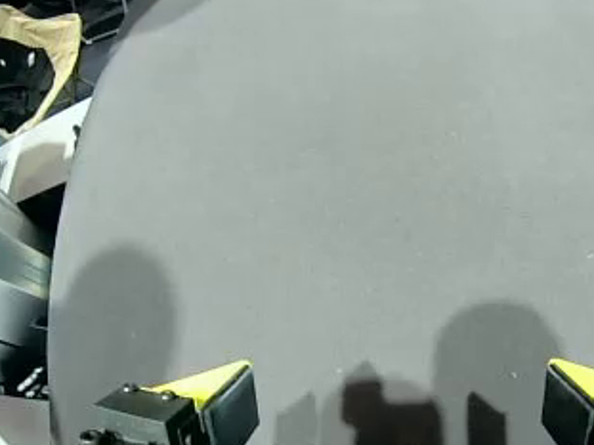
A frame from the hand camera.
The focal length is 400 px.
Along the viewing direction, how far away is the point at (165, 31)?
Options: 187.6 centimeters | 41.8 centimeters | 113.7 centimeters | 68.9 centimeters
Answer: 41.8 centimeters
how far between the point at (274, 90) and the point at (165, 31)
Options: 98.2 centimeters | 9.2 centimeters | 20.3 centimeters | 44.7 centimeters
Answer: 20.3 centimeters
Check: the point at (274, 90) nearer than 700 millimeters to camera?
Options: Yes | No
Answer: Yes
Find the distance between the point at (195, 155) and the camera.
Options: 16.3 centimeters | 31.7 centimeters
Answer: 31.7 centimeters
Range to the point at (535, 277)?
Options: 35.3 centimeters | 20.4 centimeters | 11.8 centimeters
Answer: 20.4 centimeters
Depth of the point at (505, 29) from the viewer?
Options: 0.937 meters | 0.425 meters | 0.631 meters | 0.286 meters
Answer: 0.286 meters
